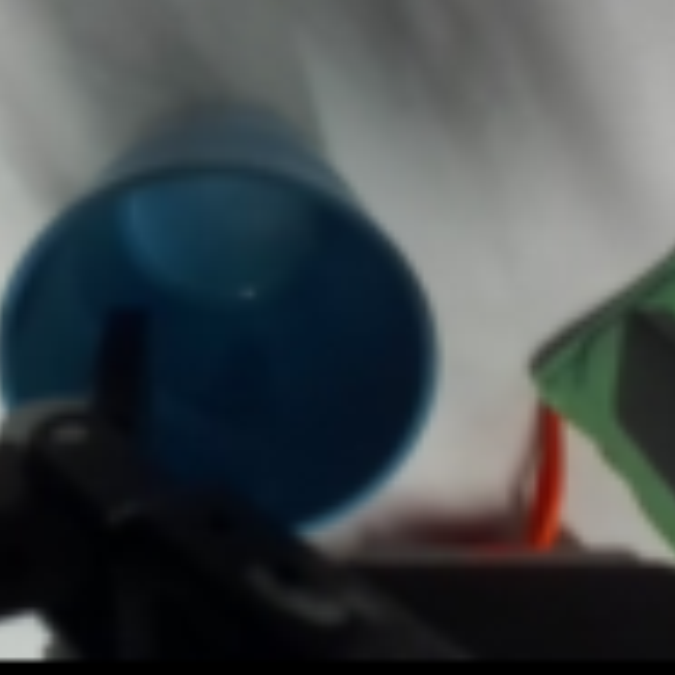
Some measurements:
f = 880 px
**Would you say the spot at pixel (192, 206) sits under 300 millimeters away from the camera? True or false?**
true

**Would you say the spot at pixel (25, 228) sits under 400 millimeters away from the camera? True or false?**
true

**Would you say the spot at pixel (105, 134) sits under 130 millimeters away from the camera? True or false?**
false

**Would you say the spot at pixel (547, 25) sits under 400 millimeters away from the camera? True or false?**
true

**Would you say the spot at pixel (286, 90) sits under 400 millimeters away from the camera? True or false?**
true

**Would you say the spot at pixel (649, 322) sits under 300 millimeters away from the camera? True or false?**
true

